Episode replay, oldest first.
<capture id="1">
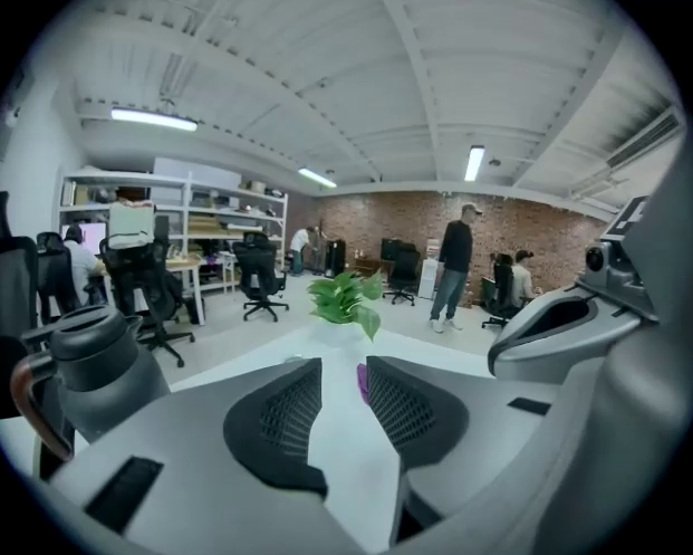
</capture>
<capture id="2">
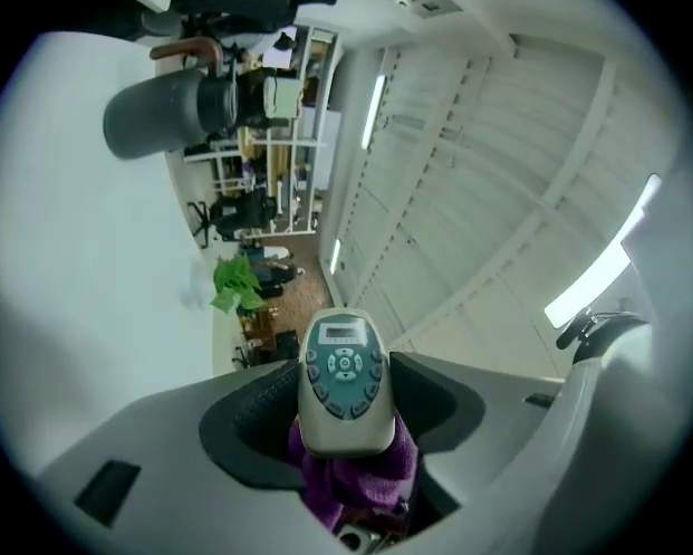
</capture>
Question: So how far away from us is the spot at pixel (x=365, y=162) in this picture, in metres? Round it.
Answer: 3.1 m

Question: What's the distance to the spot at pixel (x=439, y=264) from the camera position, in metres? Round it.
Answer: 2.1 m

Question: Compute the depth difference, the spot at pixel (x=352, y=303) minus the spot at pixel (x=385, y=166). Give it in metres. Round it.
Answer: 1.9 m

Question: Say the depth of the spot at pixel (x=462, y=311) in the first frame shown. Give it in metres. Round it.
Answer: 2.9 m

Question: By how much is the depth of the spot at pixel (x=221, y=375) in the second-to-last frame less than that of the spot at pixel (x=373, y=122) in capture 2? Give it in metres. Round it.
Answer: 1.6 m

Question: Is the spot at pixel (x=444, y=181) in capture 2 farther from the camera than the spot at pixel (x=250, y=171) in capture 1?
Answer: nope

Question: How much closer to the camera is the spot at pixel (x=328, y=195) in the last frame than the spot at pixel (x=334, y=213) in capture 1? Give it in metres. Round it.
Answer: 0.7 m

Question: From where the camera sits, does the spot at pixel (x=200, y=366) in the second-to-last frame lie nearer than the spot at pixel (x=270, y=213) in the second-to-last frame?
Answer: yep

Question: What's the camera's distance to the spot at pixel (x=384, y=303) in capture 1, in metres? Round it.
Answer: 3.1 m

